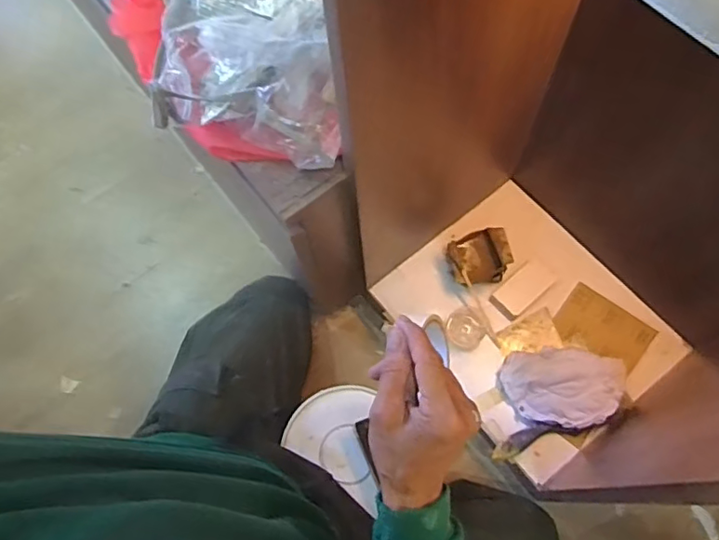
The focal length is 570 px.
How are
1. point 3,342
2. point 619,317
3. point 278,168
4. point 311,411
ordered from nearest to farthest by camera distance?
point 278,168 → point 311,411 → point 619,317 → point 3,342

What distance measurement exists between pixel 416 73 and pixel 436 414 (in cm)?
32.8

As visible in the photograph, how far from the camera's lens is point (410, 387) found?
0.419 m

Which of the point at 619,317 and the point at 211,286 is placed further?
the point at 211,286

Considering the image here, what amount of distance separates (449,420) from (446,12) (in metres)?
0.353

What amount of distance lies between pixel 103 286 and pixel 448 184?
66.4 centimetres

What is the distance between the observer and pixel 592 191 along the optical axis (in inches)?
33.97

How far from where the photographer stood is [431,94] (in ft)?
1.966

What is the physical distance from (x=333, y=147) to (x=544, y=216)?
0.486 m

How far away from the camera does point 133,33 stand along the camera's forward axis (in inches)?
27.14

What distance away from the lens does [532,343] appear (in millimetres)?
907

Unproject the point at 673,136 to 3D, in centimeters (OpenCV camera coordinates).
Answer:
(38.1, -16.2, 68.6)

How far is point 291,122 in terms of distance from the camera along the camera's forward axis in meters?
0.656

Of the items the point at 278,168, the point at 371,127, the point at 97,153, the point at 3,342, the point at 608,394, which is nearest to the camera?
the point at 371,127

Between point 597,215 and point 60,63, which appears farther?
point 60,63

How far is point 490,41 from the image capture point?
59.9 cm

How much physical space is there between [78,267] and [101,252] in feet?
0.167

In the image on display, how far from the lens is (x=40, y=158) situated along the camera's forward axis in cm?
119.3

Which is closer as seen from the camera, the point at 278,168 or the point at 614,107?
the point at 278,168

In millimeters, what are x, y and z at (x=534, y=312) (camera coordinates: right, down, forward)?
(286, 69, 926)

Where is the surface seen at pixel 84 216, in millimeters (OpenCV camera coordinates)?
(-546, -106, 1122)

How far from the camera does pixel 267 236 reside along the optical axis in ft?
3.420

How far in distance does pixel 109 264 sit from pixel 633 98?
0.923 meters
